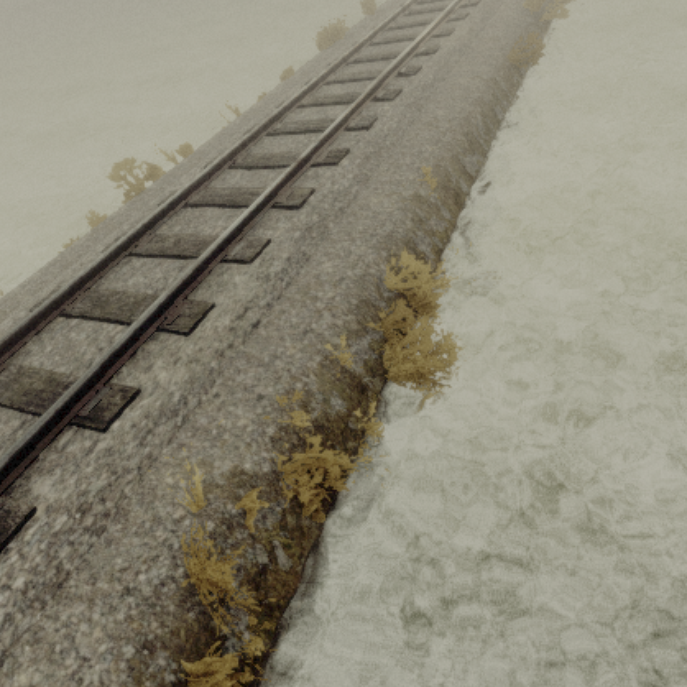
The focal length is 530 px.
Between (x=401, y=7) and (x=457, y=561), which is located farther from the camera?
(x=401, y=7)

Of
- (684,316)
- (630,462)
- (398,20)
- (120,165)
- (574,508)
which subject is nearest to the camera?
(574,508)

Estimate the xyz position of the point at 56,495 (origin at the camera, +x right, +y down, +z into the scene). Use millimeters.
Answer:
(-2351, 1248, 3967)

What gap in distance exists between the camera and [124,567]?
3554mm

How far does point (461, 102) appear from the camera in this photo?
1023 cm

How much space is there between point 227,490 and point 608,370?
13.7 ft

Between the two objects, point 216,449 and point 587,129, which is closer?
point 216,449

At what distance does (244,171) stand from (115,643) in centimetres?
748

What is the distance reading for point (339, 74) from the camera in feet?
40.3

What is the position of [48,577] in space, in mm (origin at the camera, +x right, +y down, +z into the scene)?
(-2166, 1721, 3491)

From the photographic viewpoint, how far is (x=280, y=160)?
29.0 ft

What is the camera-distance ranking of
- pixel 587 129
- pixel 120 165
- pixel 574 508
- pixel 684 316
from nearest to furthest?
pixel 574 508 < pixel 684 316 < pixel 120 165 < pixel 587 129

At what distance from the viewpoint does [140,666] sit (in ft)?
10.1

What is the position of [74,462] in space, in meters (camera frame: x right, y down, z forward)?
(-2.33, 1.03, 4.23)

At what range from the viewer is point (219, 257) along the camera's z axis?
258 inches

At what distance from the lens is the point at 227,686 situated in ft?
9.49

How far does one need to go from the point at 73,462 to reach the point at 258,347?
2092 millimetres

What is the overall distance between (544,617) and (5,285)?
10.2 meters

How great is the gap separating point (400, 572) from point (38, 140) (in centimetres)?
1974

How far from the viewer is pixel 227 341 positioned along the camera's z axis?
214 inches

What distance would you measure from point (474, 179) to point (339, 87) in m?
4.45

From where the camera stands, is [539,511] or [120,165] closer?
[539,511]
